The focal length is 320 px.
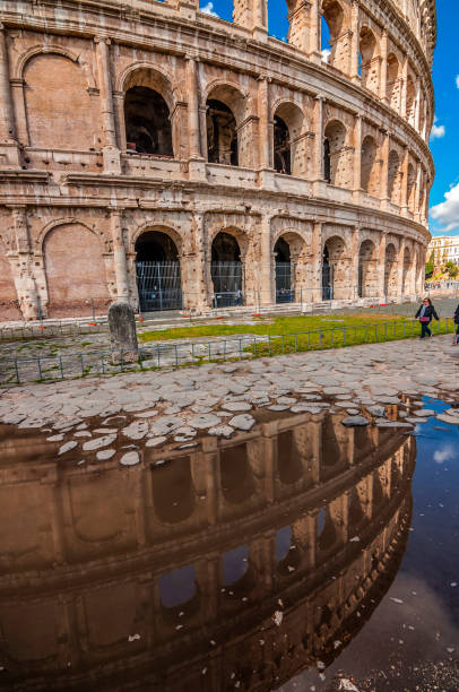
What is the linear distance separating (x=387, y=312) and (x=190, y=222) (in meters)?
10.3

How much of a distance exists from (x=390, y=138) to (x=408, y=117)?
6436 millimetres

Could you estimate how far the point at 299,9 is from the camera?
15.8m

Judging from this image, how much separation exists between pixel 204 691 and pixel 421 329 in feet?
34.3

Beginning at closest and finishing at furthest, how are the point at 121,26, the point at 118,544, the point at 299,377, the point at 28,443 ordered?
the point at 118,544
the point at 28,443
the point at 299,377
the point at 121,26

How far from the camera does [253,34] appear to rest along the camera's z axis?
46.9 feet

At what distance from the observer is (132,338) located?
6789 millimetres

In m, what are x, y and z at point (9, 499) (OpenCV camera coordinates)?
(-1.83, 1.27, 2.63)

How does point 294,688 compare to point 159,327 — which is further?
point 159,327

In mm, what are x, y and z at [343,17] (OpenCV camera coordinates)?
(6167, -17825, 17188)

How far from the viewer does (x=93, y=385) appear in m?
5.43

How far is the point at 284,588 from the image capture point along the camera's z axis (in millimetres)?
1743

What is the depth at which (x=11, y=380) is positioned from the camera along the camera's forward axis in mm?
5758

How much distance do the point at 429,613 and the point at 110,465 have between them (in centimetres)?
255

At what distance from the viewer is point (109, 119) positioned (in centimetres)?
1235

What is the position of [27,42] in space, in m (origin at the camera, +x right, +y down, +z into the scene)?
(-7.41, -11.14, 11.62)

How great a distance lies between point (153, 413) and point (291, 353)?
4.09m

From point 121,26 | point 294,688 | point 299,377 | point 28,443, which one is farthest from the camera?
point 121,26

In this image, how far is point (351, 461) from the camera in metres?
2.92

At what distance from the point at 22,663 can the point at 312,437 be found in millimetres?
2746

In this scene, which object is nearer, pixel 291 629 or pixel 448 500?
pixel 291 629

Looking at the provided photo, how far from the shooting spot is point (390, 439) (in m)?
3.27
